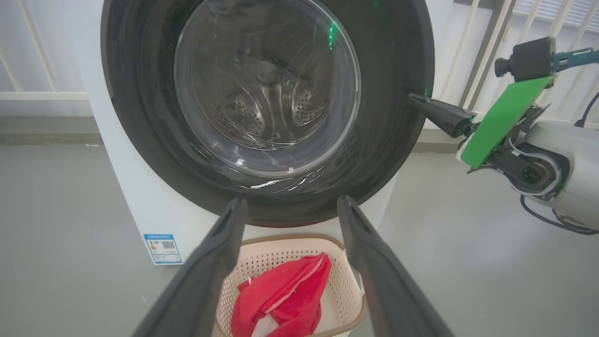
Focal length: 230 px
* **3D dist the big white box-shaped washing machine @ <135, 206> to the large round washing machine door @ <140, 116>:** 0.230 meters
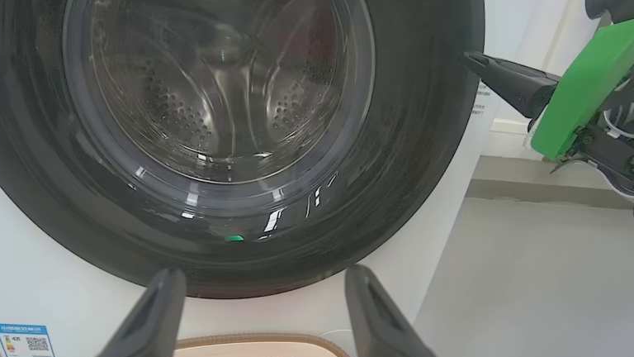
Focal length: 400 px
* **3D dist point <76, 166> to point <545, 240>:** 1.319 meters
